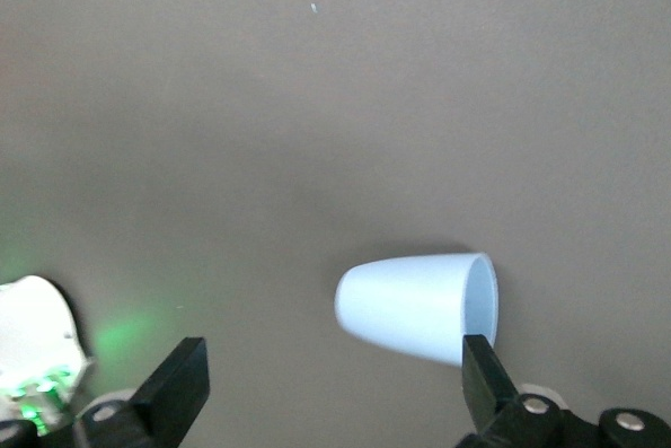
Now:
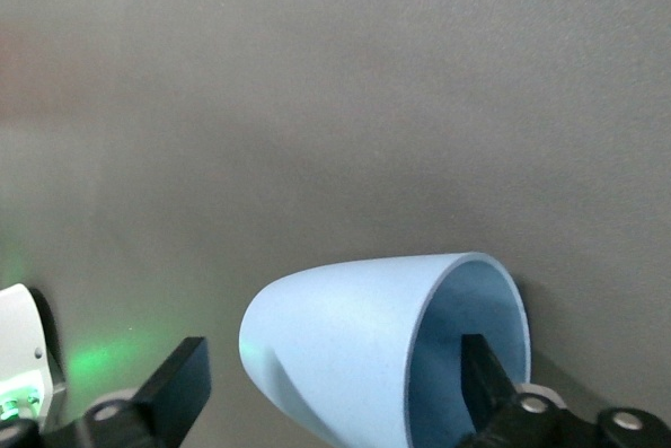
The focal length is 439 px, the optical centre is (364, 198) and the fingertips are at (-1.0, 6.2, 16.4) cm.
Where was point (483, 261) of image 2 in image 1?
[481, 260]
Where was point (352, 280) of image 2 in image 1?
[402, 274]
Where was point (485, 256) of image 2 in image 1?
[483, 256]
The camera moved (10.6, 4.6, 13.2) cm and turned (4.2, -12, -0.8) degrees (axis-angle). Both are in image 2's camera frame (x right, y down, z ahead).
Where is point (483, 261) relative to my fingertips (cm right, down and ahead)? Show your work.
In image 1: (481, 260)
Lens distortion: small
With the camera's turn undone = (481, 260) rotated by (-4.2, 12, 0.8) degrees = (588, 303)
Shift in x = 588 - 483 = 105 px
Pixels from centre = 588 - 364 = 224 px
Depth = (focal length * move right - pixels from centre * move ahead) / shift = (439 * 10.6 - 224 * 13.2) / 105 = (4653.4 - 2956.8) / 105 = 1696.6 / 105 = 16.2 cm
Right of the camera = (x - centre x) * depth / focal length = (483 - 364) * 16.2 / 439 = 4.4 cm
Down from the camera = (y - centre y) * depth / focal length = (261 - 198) * 16.2 / 439 = 2.3 cm
From the fingertips = (right, down, depth) - fingertips = (4.4, 2.3, 16.2) - (-1.0, 6.2, 16.4) = (5.4, -3.9, -0.2) cm
Would closing now pinch that exact spot? no
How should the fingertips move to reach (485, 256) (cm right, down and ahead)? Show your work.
In image 1: (483, 256)
Lens distortion: small
With the camera's turn undone = (483, 256) rotated by (-4.2, 12, 0.8) degrees = (591, 298)
Shift in x = 591 - 485 = 106 px
Pixels from centre = 591 - 364 = 227 px
Depth = (focal length * move right - pixels from centre * move ahead) / shift = (439 * 10.6 - 227 * 13.2) / 106 = (4653.4 - 2996.4) / 106 = 1657 / 106 = 15.6 cm
Right of the camera = (x - centre x) * depth / focal length = (485 - 364) * 15.6 / 439 = 4.3 cm
Down from the camera = (y - centre y) * depth / focal length = (256 - 198) * 15.6 / 439 = 2.1 cm
From the fingertips = (right, down, depth) - fingertips = (4.3, 2.1, 15.6) - (-1.0, 6.2, 16.4) = (5.3, -4.1, -0.8) cm
Would closing now pinch that exact spot? no
